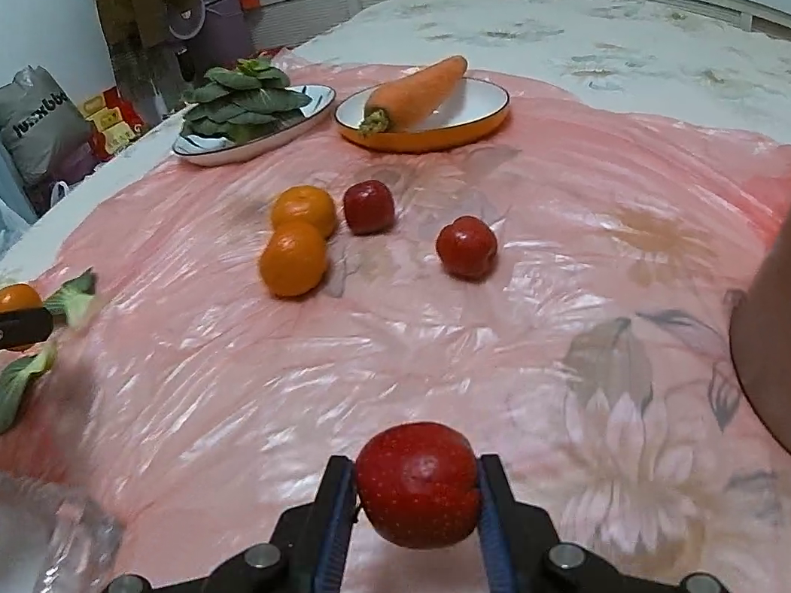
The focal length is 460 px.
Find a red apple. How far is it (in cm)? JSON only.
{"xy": [417, 494], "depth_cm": 10.0}
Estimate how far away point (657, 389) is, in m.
0.19
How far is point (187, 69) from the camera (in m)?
1.61
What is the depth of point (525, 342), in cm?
21.9
